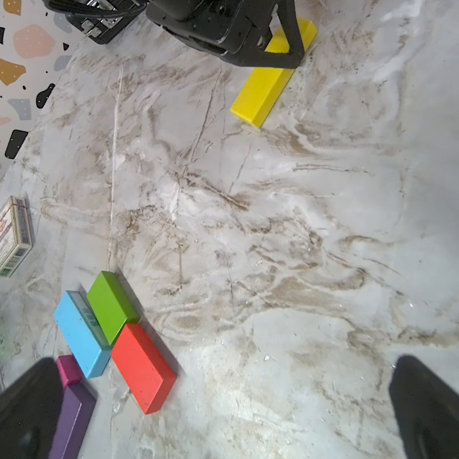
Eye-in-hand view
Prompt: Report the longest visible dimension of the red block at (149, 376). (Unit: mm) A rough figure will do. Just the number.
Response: 63

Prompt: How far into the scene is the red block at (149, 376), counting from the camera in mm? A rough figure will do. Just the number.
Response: 262

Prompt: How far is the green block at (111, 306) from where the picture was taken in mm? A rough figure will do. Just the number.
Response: 307

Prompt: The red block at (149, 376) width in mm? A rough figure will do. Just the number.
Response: 35

